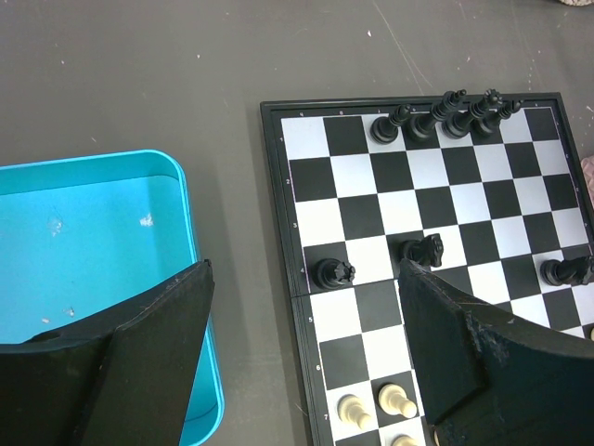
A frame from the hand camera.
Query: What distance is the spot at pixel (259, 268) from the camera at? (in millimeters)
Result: roughly 291 mm
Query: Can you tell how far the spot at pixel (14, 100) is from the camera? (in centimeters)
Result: roughly 27.2 cm
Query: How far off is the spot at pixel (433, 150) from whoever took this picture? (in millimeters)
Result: roughly 324 mm
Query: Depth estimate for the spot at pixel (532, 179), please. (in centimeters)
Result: roughly 34.5 cm
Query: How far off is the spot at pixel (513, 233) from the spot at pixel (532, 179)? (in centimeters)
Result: roughly 6.0 cm
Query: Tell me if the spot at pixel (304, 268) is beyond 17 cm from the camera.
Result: yes
